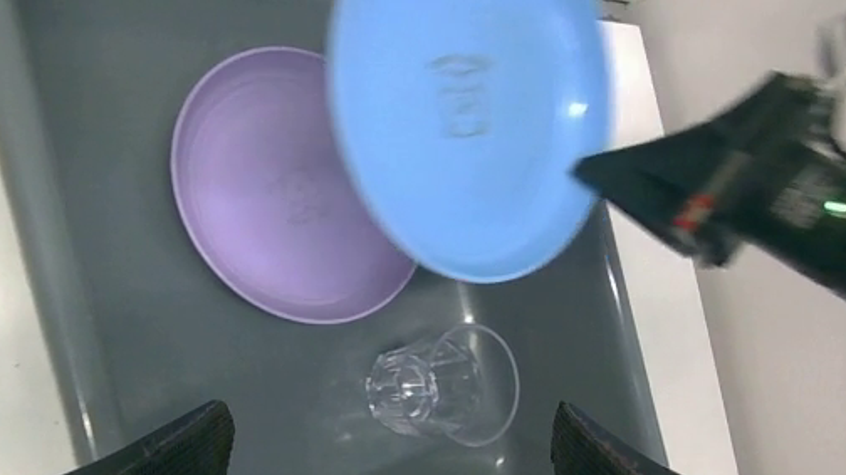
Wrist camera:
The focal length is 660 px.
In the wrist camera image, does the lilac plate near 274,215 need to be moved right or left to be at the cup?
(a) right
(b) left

a

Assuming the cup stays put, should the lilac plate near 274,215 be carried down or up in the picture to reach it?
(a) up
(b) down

b

